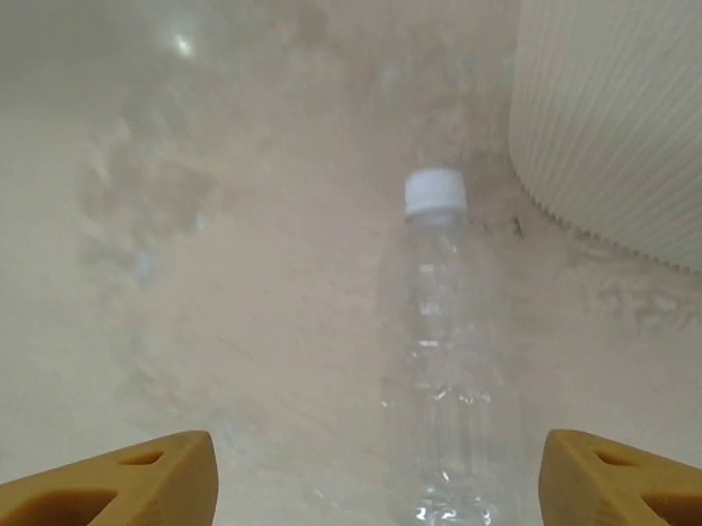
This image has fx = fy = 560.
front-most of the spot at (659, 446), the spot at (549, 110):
The spot at (549, 110)
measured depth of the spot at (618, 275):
29 cm
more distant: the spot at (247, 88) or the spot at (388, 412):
The spot at (247, 88)
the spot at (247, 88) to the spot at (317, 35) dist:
6 cm
